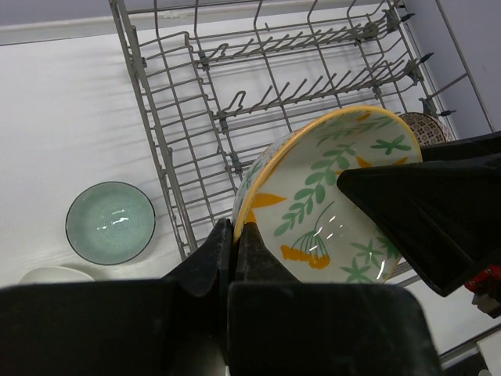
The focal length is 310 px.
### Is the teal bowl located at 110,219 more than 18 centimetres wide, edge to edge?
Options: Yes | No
No

